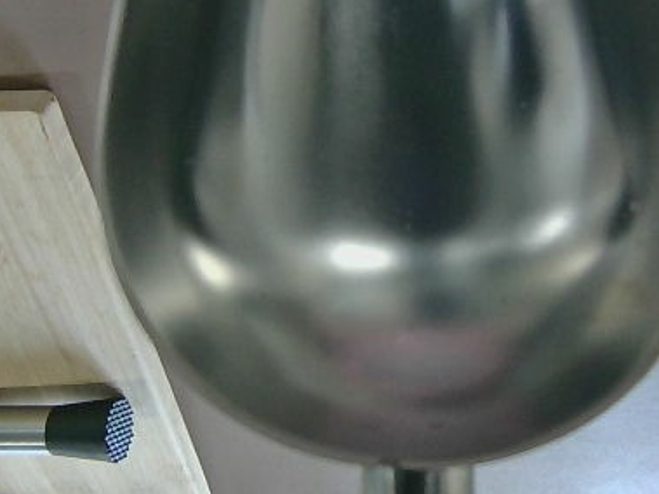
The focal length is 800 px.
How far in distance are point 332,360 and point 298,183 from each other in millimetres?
34

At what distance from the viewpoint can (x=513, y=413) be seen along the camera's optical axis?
154 mm

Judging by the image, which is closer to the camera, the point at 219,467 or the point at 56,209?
the point at 56,209

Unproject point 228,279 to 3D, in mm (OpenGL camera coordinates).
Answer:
(-19, -6, -152)

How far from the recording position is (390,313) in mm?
146

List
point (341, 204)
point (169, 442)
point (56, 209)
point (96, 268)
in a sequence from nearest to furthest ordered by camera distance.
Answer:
point (341, 204)
point (56, 209)
point (96, 268)
point (169, 442)

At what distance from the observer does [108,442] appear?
396 millimetres

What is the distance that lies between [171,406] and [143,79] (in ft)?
0.967

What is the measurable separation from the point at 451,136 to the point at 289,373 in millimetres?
54

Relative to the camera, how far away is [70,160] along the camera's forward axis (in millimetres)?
323

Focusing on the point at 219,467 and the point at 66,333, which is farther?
the point at 219,467

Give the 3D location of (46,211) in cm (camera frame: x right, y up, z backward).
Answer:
(-11.7, 1.5, -33.4)

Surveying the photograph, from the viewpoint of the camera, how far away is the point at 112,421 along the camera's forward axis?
0.401 meters

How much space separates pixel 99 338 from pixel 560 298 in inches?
10.98

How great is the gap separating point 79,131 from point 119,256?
15.6cm

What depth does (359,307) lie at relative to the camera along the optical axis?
146 millimetres

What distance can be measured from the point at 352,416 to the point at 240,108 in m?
0.062

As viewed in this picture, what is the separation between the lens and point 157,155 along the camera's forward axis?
0.527ft

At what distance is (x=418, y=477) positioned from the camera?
0.127m

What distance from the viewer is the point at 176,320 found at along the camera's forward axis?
0.156 metres

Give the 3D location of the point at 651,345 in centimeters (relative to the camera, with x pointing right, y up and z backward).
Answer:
(8.1, -2.5, -20.2)

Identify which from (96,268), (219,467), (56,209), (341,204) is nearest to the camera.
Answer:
(341,204)

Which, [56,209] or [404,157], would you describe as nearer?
[404,157]
